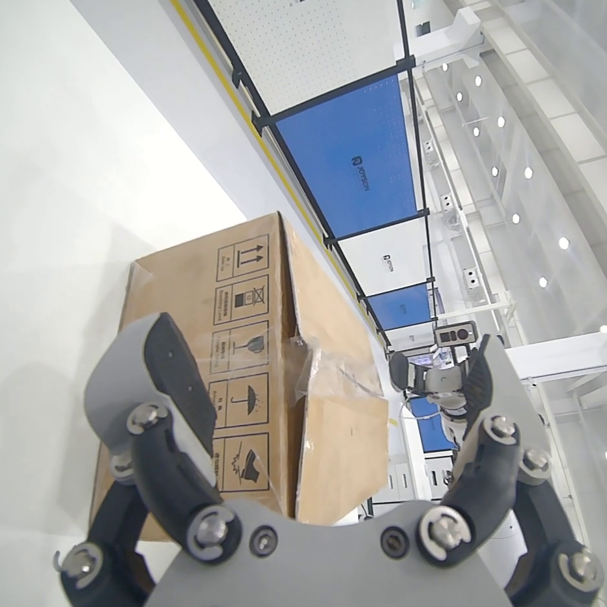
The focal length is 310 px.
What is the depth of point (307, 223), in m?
2.938
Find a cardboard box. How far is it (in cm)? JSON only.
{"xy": [279, 347], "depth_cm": 21.3}
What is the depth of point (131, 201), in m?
0.312
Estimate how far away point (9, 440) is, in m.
0.184
